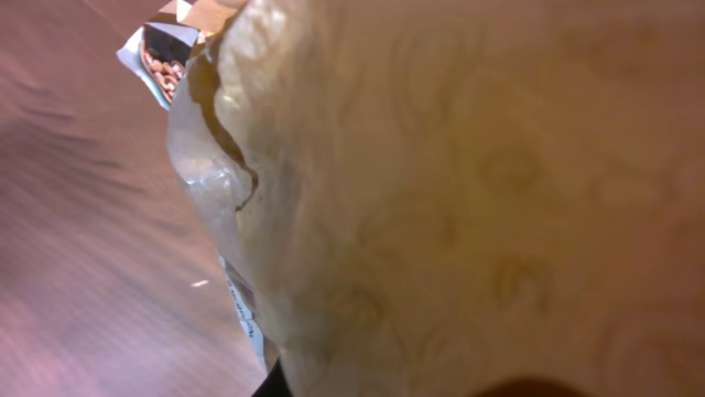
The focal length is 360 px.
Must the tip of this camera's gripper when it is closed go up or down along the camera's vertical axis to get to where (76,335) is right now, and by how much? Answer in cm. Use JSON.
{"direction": "down", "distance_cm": 7.1}

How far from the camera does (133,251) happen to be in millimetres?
301

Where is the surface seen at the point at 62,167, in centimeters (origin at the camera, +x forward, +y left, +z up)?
(30.6, 24.8, 2.6)

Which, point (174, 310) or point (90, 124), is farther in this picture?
point (90, 124)

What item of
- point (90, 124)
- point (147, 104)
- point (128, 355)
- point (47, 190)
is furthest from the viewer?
point (147, 104)

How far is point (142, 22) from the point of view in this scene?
38.2 centimetres

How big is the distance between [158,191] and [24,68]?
167mm

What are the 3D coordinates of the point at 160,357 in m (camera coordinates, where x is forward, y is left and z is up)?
(0.280, 0.150, -0.127)

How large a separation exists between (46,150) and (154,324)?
179 millimetres

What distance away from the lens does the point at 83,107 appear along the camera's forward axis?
0.330 m

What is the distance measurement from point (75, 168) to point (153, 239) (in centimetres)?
9.3

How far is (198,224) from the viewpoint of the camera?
1.070ft

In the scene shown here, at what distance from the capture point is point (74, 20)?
357 millimetres

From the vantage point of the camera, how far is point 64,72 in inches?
13.21

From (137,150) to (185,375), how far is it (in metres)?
0.204

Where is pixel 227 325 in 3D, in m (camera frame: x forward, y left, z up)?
(0.304, 0.104, -0.110)

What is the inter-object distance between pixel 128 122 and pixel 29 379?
0.717 ft

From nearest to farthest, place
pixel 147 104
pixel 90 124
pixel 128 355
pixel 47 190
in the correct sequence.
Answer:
pixel 128 355, pixel 47 190, pixel 90 124, pixel 147 104

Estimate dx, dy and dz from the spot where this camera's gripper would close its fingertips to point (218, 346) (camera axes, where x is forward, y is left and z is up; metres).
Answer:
(0.202, 0.109, -0.090)

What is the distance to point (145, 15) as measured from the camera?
0.386 meters

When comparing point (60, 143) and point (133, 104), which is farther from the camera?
point (133, 104)

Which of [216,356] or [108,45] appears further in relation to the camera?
[108,45]

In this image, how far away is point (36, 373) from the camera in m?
0.254

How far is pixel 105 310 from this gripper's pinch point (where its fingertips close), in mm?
273

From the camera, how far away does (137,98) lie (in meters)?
0.349

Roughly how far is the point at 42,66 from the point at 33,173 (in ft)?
0.359
